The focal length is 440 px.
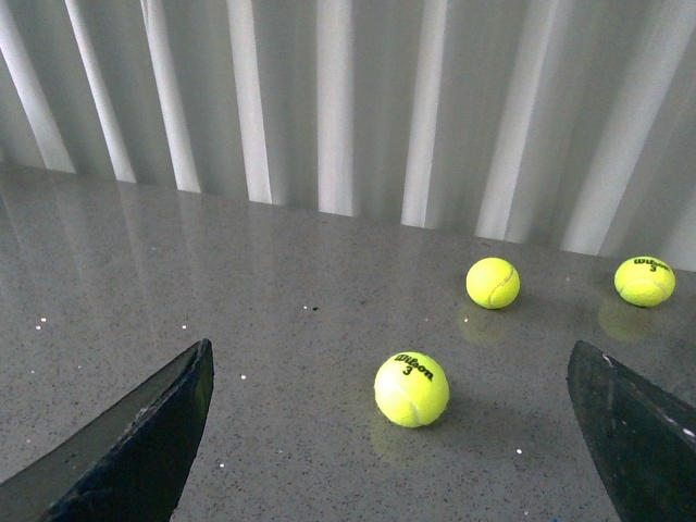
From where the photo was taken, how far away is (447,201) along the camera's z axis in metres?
0.726

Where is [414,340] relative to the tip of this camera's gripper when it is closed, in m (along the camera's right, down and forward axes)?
(0.069, 0.064, 0.402)

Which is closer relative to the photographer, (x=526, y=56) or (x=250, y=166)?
(x=526, y=56)

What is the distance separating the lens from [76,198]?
809 mm

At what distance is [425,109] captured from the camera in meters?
0.649

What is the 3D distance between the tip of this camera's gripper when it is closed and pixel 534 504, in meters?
0.324

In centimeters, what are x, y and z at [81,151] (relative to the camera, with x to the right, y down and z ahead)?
(-55.4, -24.0, 89.4)

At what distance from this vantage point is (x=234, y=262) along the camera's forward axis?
634 millimetres

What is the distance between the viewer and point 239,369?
17.82 inches

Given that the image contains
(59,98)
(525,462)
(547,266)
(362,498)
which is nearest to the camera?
(362,498)

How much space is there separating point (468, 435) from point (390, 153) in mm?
462

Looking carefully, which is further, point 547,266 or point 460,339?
point 547,266

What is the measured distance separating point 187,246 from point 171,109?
265mm

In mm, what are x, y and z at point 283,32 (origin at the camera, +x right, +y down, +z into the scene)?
(-97, -354, 649)

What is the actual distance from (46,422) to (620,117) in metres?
0.763

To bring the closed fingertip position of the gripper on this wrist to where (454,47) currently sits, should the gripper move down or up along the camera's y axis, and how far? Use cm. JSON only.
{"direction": "up", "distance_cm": 32.5}

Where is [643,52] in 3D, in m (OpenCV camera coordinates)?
(0.377, -0.274, 0.549)

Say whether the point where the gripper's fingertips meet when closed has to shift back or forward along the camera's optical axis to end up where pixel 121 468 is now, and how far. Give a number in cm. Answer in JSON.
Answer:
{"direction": "back", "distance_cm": 3.6}

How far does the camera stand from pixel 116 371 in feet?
1.451

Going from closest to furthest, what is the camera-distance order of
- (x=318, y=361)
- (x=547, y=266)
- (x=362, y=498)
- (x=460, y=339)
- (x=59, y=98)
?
(x=362, y=498), (x=318, y=361), (x=460, y=339), (x=547, y=266), (x=59, y=98)

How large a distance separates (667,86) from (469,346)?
42.4 cm

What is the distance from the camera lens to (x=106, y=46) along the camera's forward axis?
28.71 inches

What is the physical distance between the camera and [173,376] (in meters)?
0.083

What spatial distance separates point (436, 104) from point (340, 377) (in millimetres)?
425

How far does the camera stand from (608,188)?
645 mm

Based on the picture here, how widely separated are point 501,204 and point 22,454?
67.2 centimetres
